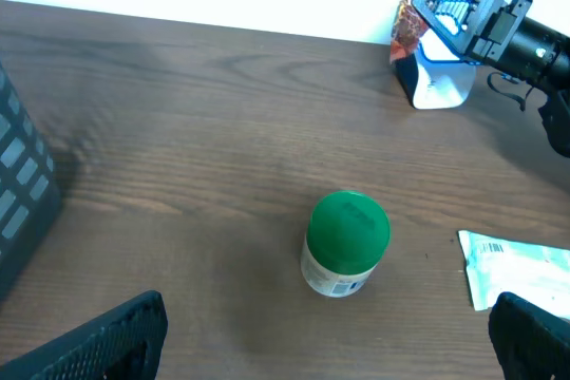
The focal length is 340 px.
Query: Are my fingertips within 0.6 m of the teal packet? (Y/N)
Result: Y
